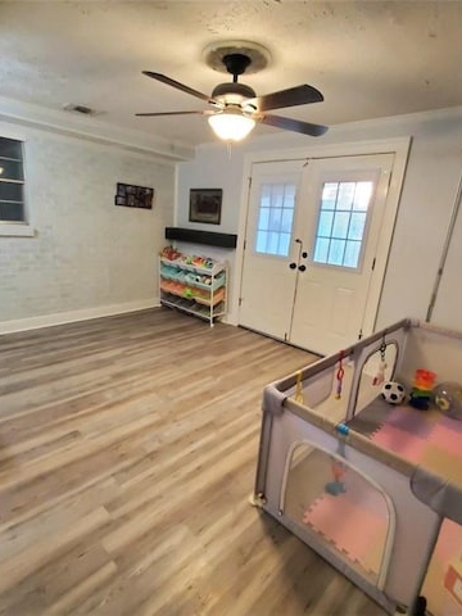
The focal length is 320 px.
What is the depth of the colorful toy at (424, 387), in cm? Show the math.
Edges: (427, 369), (419, 409)
True span ≈ 35.8 cm
Span in the image = √((427 - 419)² + (409 - 369)²) = 41 px
Distance from the camera = focal length × true span / span in the image = 320 × 35.8 / 41 = 279.4 cm
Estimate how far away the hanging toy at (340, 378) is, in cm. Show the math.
Edges: (341, 353), (338, 399)
True span ≈ 29.8 cm
Span in the image = √((341 - 338)² + (399 - 353)²) = 46 px
Distance from the camera = focal length × true span / span in the image = 320 × 29.8 / 46 = 207.3 cm
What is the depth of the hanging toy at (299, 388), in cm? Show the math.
Edges: (297, 371), (299, 403)
True span ≈ 17.4 cm
Span in the image = √((299 - 297)² + (403 - 371)²) = 32 px
Distance from the camera = focal length × true span / span in the image = 320 × 17.4 / 32 = 174.0 cm
